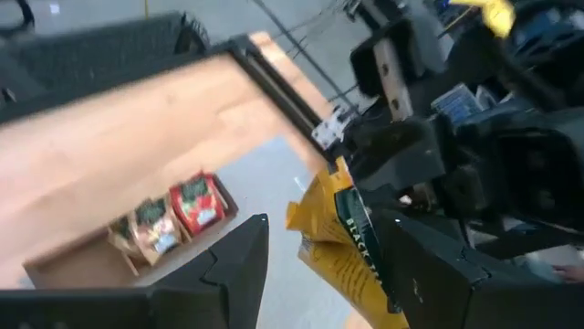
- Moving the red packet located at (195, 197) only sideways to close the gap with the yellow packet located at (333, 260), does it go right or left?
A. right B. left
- A.
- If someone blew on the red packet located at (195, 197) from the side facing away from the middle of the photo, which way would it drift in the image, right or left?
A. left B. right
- B.
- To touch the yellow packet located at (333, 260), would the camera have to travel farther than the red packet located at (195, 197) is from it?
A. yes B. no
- B.
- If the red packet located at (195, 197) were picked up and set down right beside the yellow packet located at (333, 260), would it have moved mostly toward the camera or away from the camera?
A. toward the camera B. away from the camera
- A.
